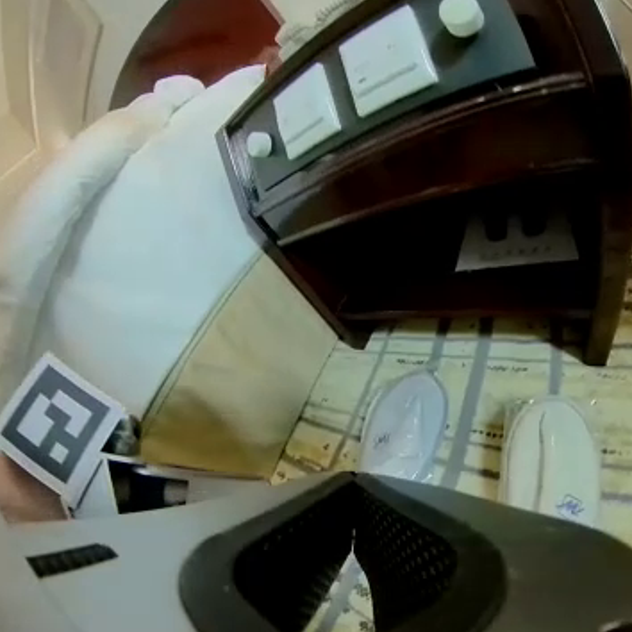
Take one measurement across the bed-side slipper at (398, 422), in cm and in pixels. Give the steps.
Real span: about 11.7 cm
Opposite edges: (367, 416), (443, 431)
Span in pixels = sqrt((443 - 367)^2 + (431 - 416)^2) = 77 px
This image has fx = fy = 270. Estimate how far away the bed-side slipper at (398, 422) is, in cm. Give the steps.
Distance = focal length * real span / span in pixels = 270 * 11.7 / 77 = 41.0 cm
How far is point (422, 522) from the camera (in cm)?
6.6
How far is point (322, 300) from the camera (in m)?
0.533
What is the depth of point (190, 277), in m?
0.388
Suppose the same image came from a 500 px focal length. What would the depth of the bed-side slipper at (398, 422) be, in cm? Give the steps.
Distance = focal length * real span / span in pixels = 500 * 11.7 / 77 = 76.0 cm
